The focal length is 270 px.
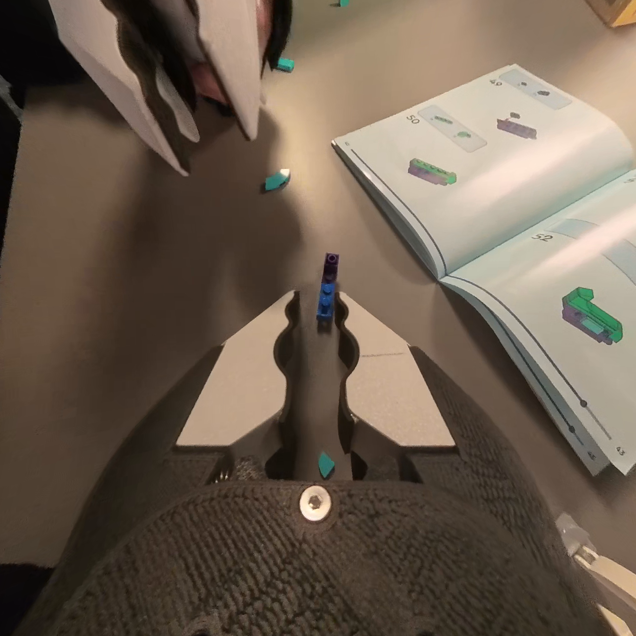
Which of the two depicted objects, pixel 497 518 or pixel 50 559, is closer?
pixel 497 518

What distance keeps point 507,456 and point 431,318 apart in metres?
0.102

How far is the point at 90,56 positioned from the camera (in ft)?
0.303

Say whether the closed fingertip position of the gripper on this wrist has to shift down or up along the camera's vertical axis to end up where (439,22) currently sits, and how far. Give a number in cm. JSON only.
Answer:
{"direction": "up", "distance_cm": 24.8}

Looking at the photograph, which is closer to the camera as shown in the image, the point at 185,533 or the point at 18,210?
the point at 185,533

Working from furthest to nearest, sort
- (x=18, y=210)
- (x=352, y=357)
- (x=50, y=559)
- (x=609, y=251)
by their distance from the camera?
(x=18, y=210)
(x=609, y=251)
(x=50, y=559)
(x=352, y=357)

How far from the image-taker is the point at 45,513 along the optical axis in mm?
125

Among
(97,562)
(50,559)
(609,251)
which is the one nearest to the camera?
(97,562)

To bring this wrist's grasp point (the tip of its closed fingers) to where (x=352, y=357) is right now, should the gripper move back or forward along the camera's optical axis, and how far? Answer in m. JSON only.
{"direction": "back", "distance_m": 0.056}

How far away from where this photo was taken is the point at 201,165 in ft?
0.614

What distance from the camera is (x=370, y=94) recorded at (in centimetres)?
20.9

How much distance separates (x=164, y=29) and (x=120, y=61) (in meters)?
0.059

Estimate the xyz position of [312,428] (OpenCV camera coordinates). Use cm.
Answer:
(-0.3, 5.7, 13.8)

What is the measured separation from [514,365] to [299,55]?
11.20 inches

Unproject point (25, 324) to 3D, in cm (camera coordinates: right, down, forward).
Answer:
(-16.6, 0.4, 15.2)

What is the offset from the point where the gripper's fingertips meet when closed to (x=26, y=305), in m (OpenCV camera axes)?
(-0.169, 0.006, 0.002)

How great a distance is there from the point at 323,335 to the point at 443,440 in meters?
0.094

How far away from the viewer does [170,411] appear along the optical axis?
0.072m

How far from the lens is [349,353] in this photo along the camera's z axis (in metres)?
0.104

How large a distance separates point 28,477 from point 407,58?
37.5cm

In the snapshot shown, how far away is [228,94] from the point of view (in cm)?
8.8

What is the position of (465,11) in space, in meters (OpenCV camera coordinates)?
(0.134, -0.277, 0.241)

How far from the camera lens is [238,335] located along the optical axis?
10.1cm

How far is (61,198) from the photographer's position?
0.581 ft

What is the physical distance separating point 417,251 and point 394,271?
0.067 ft

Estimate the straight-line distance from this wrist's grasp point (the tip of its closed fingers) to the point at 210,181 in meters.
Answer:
0.113

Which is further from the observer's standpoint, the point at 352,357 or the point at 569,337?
the point at 569,337
